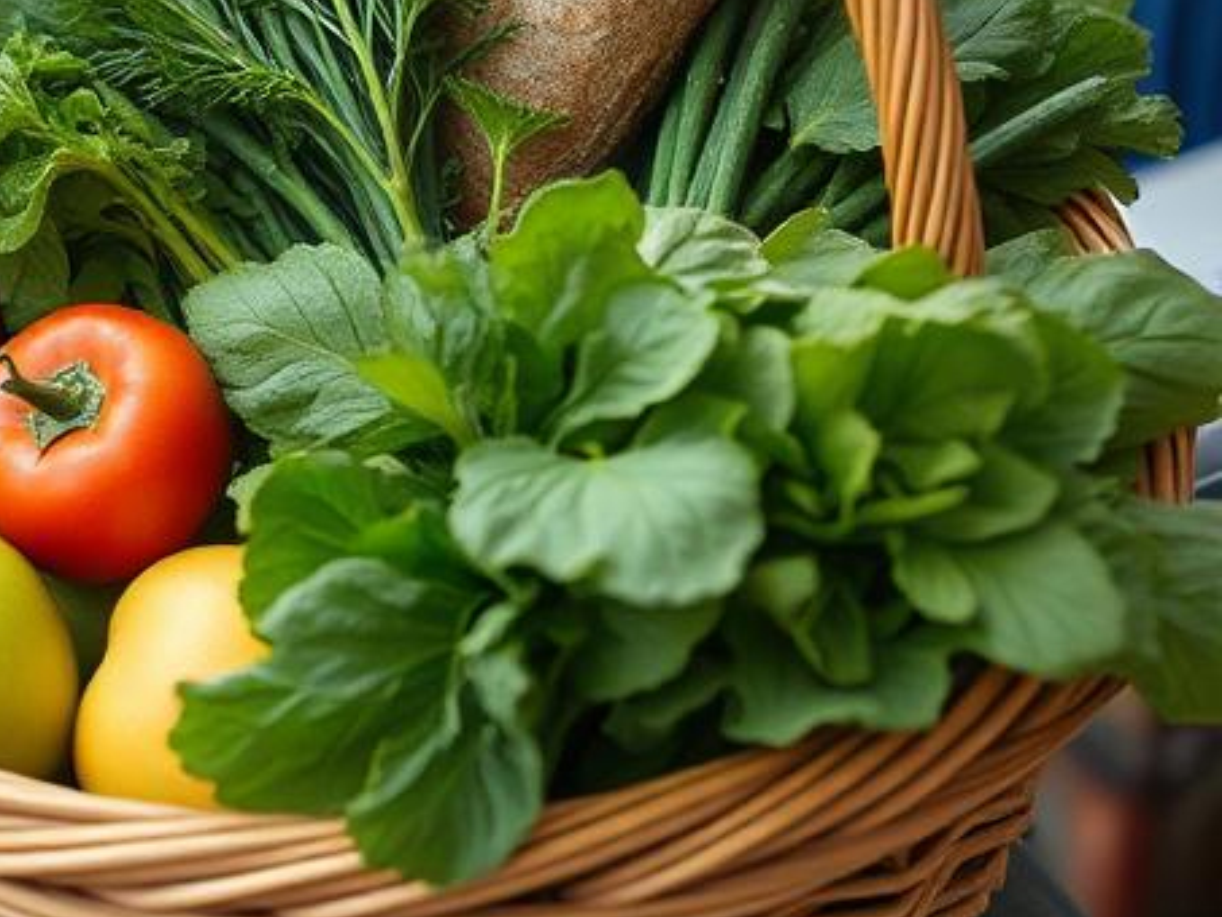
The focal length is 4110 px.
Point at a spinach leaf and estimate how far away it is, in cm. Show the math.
Location: (613, 516)
Endpoints: (451, 505), (759, 527)
Size in the image = √((759 - 451)² + (527 - 505)²) = 309 px
True size ≈ 7.2 cm
Depth = focal length × true size / size in the image = 4110 × 7.2 / 309 = 95.8 cm
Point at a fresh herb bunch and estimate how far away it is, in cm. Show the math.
Location: (1007, 63)
Endpoints: (656, 122), (1147, 57)
Size in the image = √((1147 - 656)² + (122 - 57)²) = 495 px
True size ≈ 14.3 cm
Depth = focal length × true size / size in the image = 4110 × 14.3 / 495 = 118.7 cm
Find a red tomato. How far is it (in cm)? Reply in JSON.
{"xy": [95, 443], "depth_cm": 110.3}
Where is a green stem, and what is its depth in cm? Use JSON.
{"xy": [376, 98], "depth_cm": 117.1}
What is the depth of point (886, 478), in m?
0.976
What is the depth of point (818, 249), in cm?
107.9
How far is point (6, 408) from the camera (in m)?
1.125
